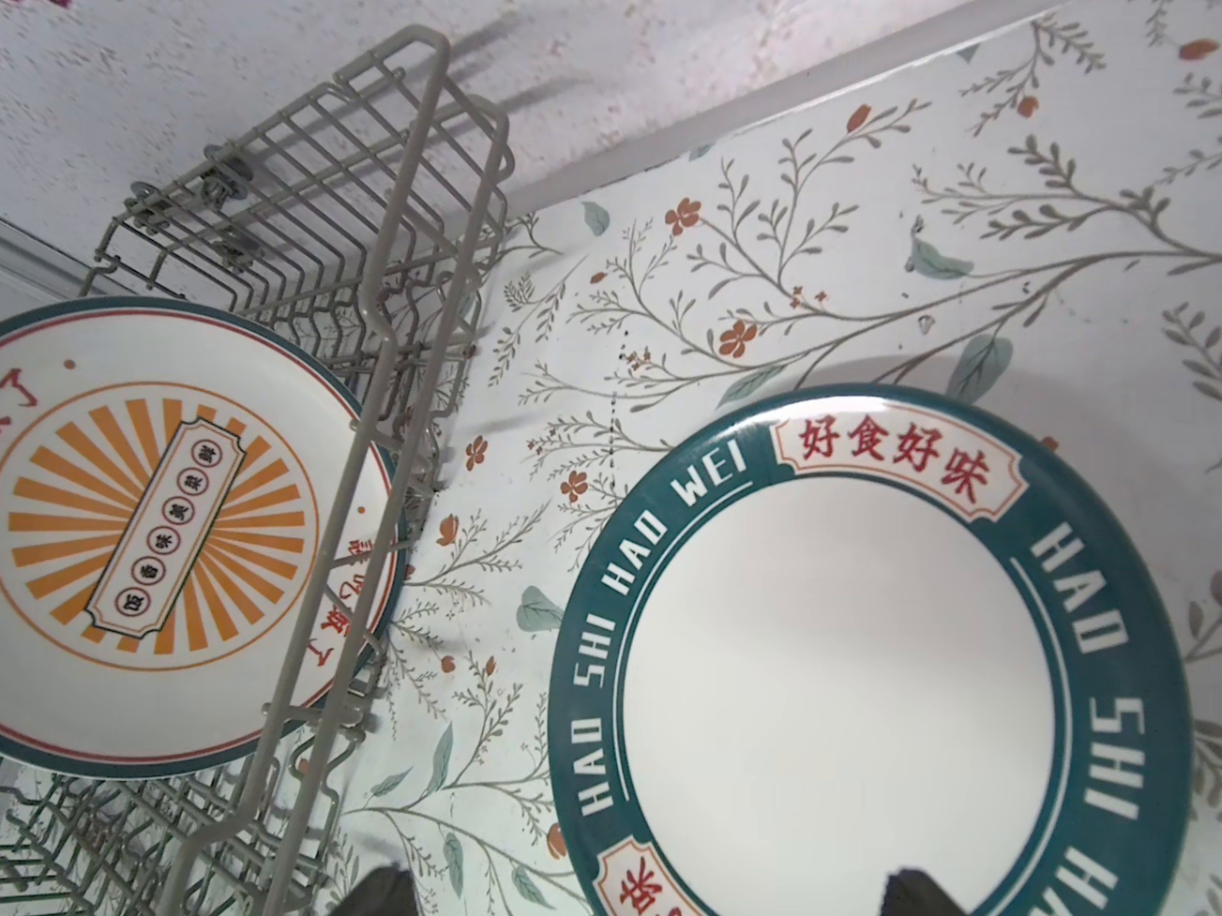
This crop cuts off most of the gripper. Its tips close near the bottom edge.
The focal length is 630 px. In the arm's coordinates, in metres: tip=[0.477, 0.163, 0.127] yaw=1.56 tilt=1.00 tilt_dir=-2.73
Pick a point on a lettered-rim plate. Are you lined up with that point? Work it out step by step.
Lettered-rim plate: at (1071, 911)
Where the gripper would land if lowered straight down: (845, 873)
Error right in the image ≈ 0.053 m
Error up in the image ≈ -0.005 m
Image right, in the arm's axes = (cos(yaw), sin(yaw)) = (cos(1.56), sin(1.56)) = (0.011, 1.000)
Image up, in the arm's axes = (-sin(yaw), cos(yaw)) = (-1.000, 0.011)
Move = error right × image right + error up × image up = 0.053 × (0.011, 1.000) + (-0.005) × (-1.000, 0.011) = (0.006, 0.053) m
Goal = tip + move = (0.477, 0.163) + (0.006, 0.053) = (0.483, 0.216) m
Length of the move = √(0.006² + 0.053²) = 0.053 m
Lined up (within 0.02 m)? 0.053 ≥ 0.02, so no
